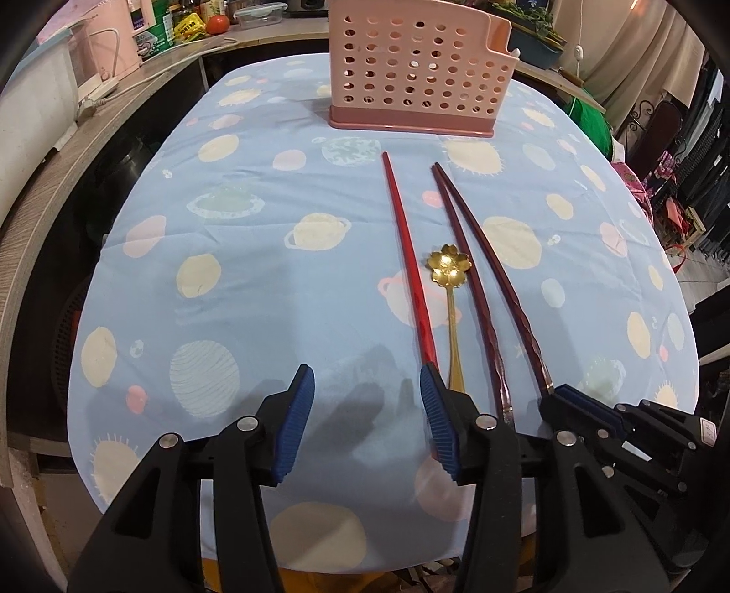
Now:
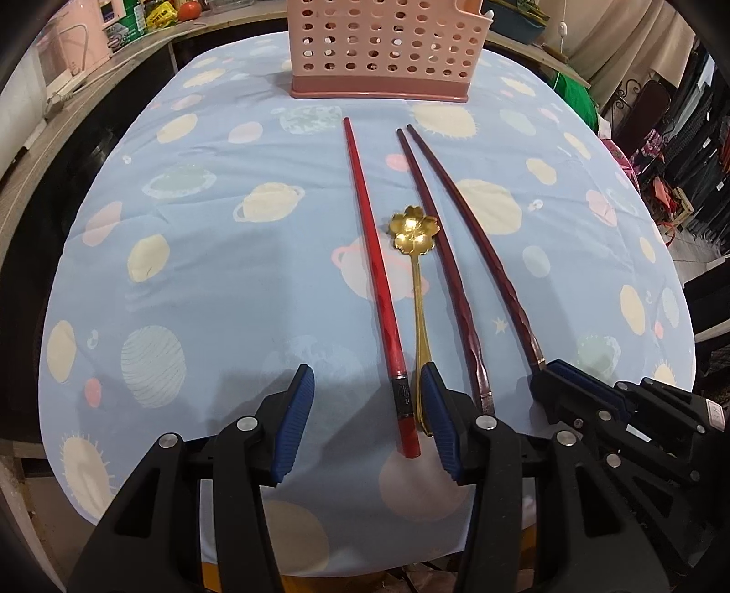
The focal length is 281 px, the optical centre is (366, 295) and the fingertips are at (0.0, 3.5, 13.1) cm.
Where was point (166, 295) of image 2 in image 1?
[219, 312]
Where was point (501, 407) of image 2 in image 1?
[519, 422]
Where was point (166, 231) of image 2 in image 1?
[215, 250]
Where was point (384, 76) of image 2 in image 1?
[419, 112]
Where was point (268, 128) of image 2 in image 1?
[311, 157]
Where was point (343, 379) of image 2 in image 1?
[387, 394]
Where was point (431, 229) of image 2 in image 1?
[463, 265]
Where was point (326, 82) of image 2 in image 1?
[365, 114]
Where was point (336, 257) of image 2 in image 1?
[381, 287]
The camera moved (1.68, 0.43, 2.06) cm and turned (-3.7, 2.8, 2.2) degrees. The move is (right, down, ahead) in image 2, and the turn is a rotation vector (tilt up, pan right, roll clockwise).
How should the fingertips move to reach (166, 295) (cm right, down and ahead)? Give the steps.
In image 1: (219, 312)
Lens distortion: too large to triangulate
Depth ≈ 13.2 cm
Right of the camera ≈ -11.5 cm
Down from the camera ≈ 0.0 cm
Offset = (right, down, depth) − fingertips = (-11.5, 0.0, 13.2) − (0.0, 3.5, 13.1) = (-11.5, -3.5, 0.1) cm
Would the fingertips close on that exact spot? no
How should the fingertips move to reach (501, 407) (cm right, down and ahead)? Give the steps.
In image 1: (519, 422)
Lens distortion: too large to triangulate
Depth ≈ 12.5 cm
Right of the camera ≈ 7.0 cm
Down from the camera ≈ 5.8 cm
Offset = (right, down, depth) − fingertips = (7.0, 5.8, 12.5) − (0.0, 3.5, 13.1) = (7.0, 2.3, -0.6) cm
Would the fingertips close on that exact spot? no
